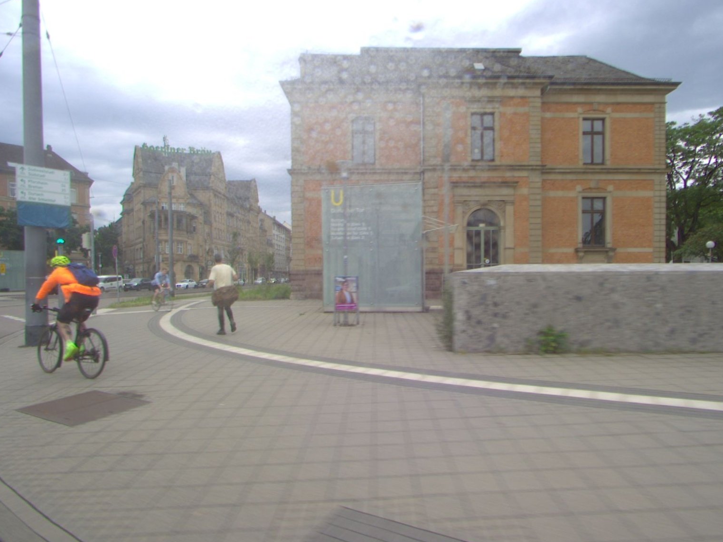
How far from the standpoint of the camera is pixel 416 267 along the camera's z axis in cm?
1551

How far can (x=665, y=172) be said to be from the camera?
79.1 feet

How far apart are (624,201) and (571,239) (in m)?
3.43

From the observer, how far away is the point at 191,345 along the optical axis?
9435mm

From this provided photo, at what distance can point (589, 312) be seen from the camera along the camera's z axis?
743cm

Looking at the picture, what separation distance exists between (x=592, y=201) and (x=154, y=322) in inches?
860

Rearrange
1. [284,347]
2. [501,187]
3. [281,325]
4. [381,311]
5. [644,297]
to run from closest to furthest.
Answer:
[644,297], [284,347], [281,325], [381,311], [501,187]

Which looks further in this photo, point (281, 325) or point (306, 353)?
point (281, 325)

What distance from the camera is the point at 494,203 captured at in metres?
23.8

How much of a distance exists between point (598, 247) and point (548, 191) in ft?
13.1

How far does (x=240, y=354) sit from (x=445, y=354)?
140 inches

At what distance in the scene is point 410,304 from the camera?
15.5 meters

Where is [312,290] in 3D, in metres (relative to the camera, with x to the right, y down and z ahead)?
(-2.58, 0.97, 24.73)

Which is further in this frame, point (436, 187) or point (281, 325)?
point (436, 187)

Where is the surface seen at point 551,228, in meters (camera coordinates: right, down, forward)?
(10.15, -2.14, 24.44)

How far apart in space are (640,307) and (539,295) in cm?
160

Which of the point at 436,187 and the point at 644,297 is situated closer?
the point at 644,297

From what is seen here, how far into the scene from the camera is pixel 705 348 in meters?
7.14

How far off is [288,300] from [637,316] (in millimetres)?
18928

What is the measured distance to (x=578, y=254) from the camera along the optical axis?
79.6 feet

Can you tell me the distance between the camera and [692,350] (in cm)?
715

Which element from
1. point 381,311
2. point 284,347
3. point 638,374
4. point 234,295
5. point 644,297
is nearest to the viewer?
point 638,374

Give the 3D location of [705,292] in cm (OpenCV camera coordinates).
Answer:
(548, 32, 715)
